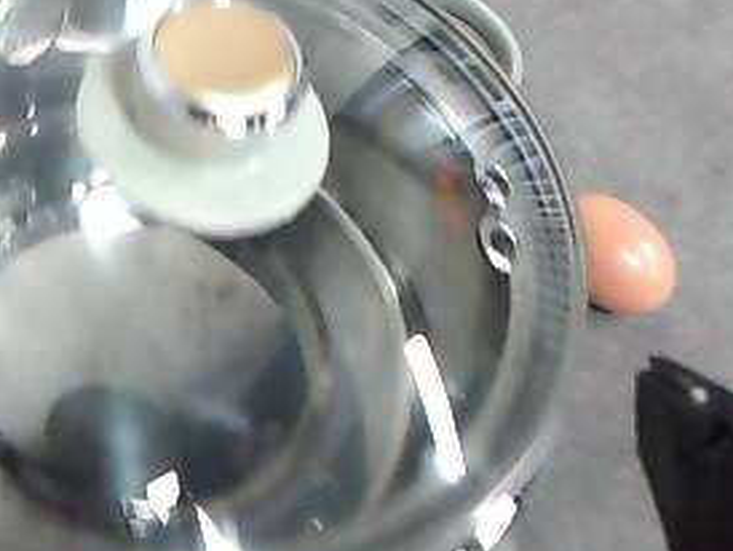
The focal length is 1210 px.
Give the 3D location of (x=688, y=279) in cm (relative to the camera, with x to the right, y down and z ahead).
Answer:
(14.5, 0.1, 57.5)

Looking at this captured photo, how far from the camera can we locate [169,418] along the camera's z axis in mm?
422

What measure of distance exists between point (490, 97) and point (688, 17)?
30.0 centimetres

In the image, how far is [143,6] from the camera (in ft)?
1.37

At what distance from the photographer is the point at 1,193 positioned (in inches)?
16.60

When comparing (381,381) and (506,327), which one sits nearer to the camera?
(506,327)

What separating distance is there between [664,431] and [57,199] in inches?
13.41

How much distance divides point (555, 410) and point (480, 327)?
0.05 m

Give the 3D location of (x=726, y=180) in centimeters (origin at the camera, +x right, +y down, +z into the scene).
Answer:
(17.4, -4.8, 61.7)

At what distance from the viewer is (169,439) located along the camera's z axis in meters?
0.42

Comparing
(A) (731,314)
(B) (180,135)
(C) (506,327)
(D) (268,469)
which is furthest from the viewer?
(A) (731,314)

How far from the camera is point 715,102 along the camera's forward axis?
0.65m

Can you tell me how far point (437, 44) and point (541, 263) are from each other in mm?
92

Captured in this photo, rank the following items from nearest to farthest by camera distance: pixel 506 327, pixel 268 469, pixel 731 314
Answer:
pixel 506 327 < pixel 268 469 < pixel 731 314

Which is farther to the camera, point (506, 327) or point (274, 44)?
point (506, 327)

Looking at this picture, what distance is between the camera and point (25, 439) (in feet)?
1.30

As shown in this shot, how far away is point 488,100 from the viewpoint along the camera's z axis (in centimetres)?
42.0

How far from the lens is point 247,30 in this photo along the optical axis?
31.5cm

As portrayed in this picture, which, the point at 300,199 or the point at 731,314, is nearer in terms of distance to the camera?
the point at 300,199

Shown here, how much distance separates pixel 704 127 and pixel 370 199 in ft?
0.81

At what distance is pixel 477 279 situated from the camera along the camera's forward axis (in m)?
0.40

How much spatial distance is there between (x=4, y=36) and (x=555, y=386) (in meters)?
0.21

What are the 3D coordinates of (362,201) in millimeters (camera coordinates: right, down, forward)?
(-1, -28, 463)
